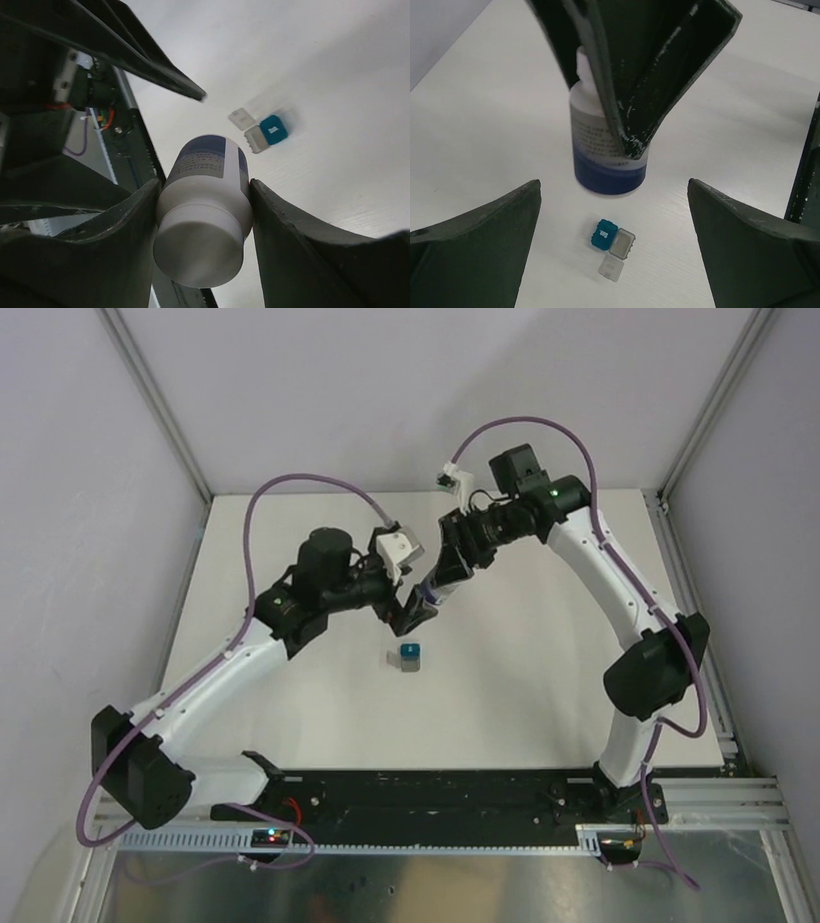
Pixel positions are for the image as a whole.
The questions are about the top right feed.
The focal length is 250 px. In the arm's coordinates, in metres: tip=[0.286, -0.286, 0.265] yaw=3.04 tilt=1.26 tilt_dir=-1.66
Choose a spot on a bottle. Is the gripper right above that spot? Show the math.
Bottle: pixel (602, 160)
Where the gripper would land: (614, 187)
Gap right in the image ≈ -0.005 m
Gap up in the image ≈ 0.012 m
Image right, in the arm's axes = (cos(yaw), sin(yaw)) = (cos(3.04), sin(3.04)) = (-0.995, 0.101)
Image up, in the arm's axes = (-sin(yaw), cos(yaw)) = (-0.101, -0.995)
Move = gap right · image right + gap up · image up = -0.005 · (-0.995, 0.101) + 0.012 · (-0.101, -0.995) = (0.004, -0.012) m
Goal = tip + move = (0.286, -0.286) + (0.004, -0.012) = (0.290, -0.298) m
Distance to move = √(0.004² + (-0.012)²) = 0.013 m
Lined up (within 0.02 m)? 0.013 < 0.02, so yes
